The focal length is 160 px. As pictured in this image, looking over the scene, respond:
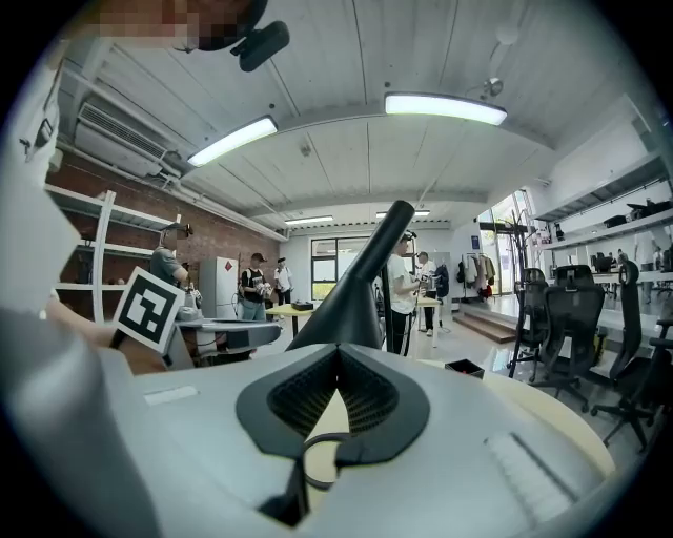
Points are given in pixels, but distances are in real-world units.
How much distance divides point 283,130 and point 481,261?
4978 millimetres

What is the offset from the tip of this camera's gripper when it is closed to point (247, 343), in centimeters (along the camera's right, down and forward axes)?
(-8.8, 2.4, 3.6)

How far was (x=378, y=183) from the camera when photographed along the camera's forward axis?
247.0cm

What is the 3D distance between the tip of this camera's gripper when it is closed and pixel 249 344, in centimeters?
9.7

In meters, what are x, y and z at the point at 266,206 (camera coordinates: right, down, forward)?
(-1.482, -1.262, 2.954)

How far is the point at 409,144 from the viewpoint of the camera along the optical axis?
1.563m

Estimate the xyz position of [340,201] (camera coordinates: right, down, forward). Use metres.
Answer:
(0.015, -1.293, 2.922)

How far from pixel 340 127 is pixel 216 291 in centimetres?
275.6

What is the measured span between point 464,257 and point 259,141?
4.957 meters

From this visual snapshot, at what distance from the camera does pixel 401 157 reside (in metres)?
1.812

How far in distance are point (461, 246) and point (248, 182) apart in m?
5.146

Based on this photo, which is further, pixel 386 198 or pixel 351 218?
pixel 351 218

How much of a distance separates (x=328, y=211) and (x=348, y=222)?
890 millimetres

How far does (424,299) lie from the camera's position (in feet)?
6.970

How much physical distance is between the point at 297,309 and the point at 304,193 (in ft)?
7.019

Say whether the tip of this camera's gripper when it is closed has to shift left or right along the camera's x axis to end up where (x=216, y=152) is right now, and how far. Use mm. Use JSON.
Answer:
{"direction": "left", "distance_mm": 1216}

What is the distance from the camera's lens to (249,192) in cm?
257.0

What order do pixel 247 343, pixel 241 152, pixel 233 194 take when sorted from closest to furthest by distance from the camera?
pixel 247 343 < pixel 241 152 < pixel 233 194

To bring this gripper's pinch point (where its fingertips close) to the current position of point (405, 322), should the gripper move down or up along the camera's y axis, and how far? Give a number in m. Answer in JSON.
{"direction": "down", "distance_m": 0.409}

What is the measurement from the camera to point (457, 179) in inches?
82.38

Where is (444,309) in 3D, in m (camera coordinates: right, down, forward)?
(2.692, 1.058, 3.592)

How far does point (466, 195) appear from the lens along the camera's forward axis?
2434 mm

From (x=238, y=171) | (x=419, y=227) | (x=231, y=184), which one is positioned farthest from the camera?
(x=419, y=227)

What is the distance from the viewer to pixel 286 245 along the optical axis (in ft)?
14.961

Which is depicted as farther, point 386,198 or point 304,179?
point 386,198

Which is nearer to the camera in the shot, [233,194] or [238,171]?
[238,171]

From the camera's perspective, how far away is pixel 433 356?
5.978ft
